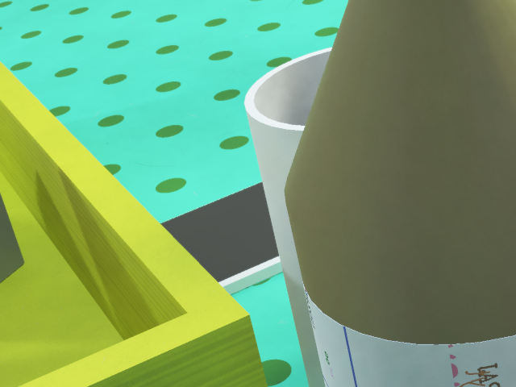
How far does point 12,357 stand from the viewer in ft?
1.508

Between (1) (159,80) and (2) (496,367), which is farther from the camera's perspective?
(1) (159,80)

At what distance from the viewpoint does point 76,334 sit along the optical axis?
0.465 metres

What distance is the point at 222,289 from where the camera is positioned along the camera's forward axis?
334 mm

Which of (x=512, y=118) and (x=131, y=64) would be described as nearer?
(x=512, y=118)

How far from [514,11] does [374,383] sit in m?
0.077

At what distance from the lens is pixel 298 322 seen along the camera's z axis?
1.247 ft

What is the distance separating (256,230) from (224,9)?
0.361 metres

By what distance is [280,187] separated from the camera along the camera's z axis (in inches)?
13.72

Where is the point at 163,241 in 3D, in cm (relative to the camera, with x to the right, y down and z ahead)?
(-3.1, 1.6, 36.8)

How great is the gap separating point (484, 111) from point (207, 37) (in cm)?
59.0

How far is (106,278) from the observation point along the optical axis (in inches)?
17.15

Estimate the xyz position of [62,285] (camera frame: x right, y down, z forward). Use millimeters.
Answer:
(-88, 41, 505)

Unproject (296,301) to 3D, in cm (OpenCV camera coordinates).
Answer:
(1.3, 3.6, 37.4)

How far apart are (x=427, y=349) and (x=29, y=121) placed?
1.033 ft

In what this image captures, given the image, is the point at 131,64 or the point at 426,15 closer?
the point at 426,15

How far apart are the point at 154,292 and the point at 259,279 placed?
0.395 feet

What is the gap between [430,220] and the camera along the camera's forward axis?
0.659 ft

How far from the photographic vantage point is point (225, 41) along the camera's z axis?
76.3cm

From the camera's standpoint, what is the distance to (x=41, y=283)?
1.673 ft

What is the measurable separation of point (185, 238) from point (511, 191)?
32.0cm
